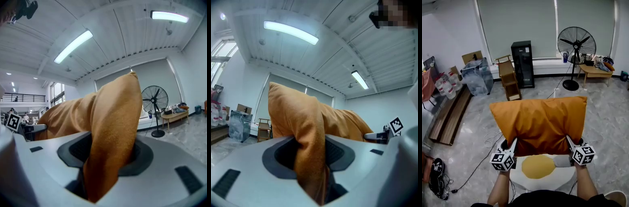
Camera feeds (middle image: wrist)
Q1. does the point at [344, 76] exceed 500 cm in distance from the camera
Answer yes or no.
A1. no

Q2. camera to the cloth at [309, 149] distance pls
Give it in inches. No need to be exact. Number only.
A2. 3

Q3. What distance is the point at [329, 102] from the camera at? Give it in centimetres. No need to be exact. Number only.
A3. 348

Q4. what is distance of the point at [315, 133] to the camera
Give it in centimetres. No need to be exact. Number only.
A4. 8

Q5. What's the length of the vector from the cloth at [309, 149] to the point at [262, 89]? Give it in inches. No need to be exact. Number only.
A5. 104

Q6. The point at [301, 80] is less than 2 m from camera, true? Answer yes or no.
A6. no

